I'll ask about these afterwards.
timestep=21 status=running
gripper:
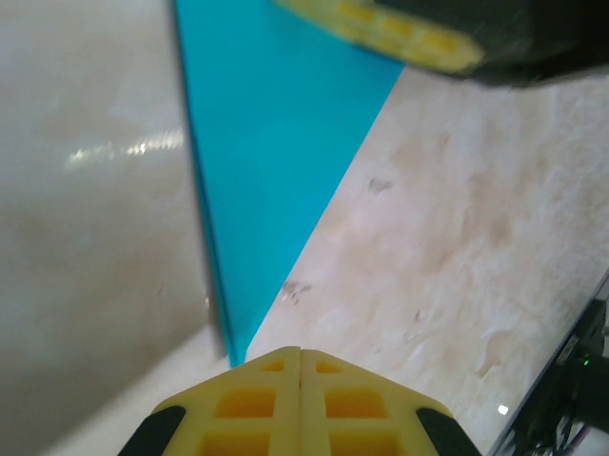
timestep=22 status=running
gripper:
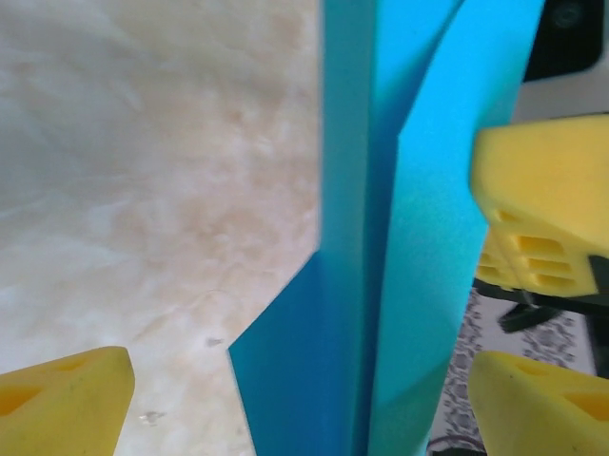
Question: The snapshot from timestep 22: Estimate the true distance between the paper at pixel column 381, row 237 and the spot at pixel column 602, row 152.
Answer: approximately 44 mm

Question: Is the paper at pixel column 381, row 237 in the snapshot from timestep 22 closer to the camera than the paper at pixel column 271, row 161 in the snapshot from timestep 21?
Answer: yes

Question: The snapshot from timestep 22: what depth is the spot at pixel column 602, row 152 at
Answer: approximately 67 mm

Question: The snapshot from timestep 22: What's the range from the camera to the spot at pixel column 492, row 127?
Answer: approximately 70 mm

